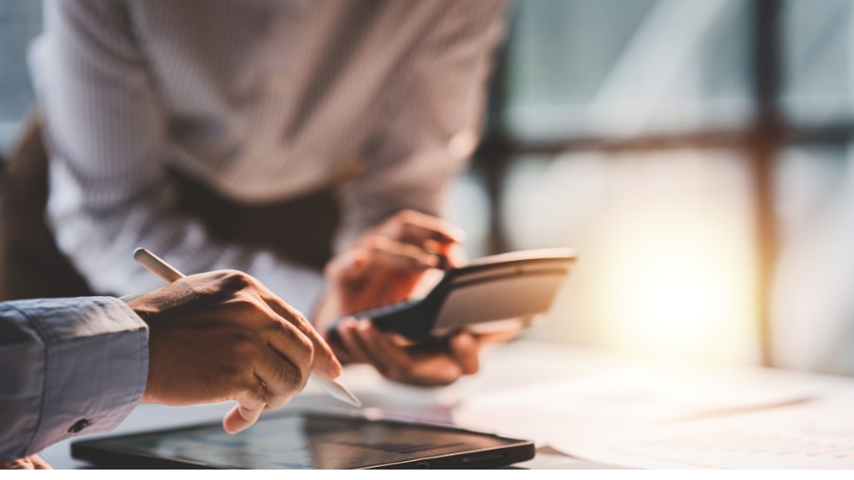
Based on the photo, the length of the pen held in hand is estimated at 6 inches.
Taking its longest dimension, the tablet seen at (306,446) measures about 11 inches.
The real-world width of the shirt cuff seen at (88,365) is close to 3 inches.
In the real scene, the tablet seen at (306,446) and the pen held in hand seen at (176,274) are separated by 5 inches, point to point.
